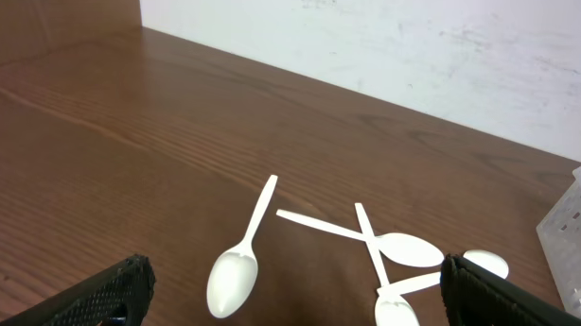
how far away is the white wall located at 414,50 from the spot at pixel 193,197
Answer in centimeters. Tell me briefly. About 44.7cm apart.
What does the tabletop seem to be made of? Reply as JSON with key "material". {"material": "wood"}
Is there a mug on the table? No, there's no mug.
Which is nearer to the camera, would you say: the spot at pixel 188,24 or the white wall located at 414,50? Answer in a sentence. It looks like the white wall located at 414,50 is nearer.
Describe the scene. Several white plastic spoons lie on a dark brown wood-grain table, one on its own and the others overlapping to its right. Behind the table is a white wall, and part of a pale grey or white object shows at the right edge. Black gripper fingers poke in at the bottom corners.
